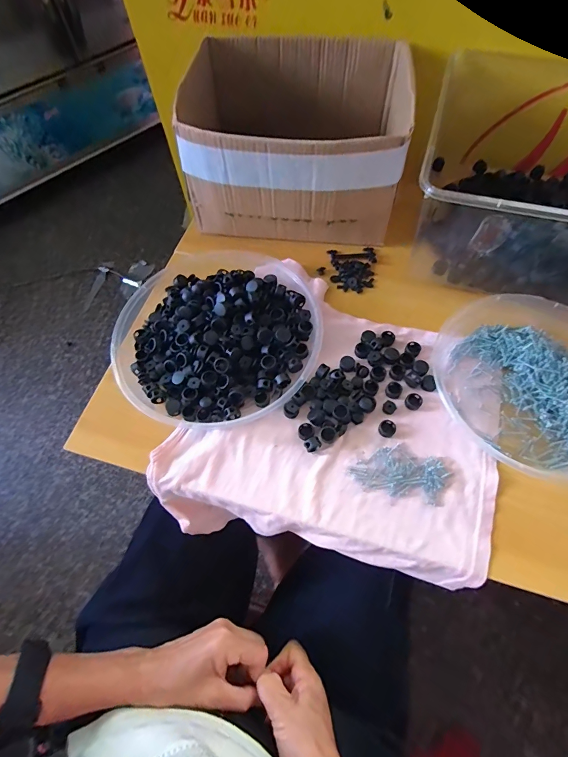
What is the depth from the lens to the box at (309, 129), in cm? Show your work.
Edge pixels: (173, 129), (414, 129)
Physical size parallel to the image plane ≈ 33.2 cm
Size in pixels = 414 - 173 = 241 px
Focal length ≈ 360 px
Distance = focal length * physical size / size in pixels = 360 * 33.2 / 241 = 49.6 cm
